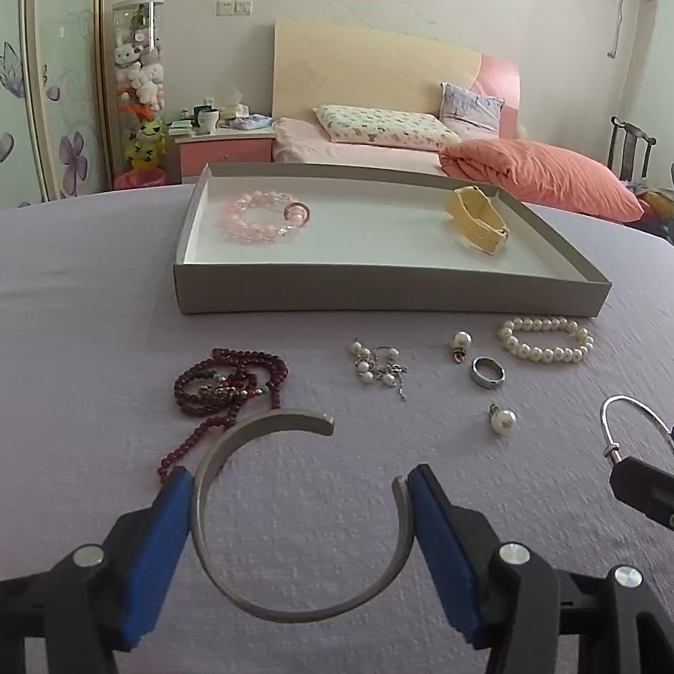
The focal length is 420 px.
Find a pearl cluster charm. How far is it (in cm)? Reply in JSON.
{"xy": [379, 364], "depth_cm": 22.7}
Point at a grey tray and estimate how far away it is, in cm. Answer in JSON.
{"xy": [393, 299], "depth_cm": 25.4}
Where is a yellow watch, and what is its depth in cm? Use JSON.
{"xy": [477, 225], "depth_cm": 32.8}
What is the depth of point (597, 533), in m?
0.15
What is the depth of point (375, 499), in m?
0.17
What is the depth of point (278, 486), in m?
0.17
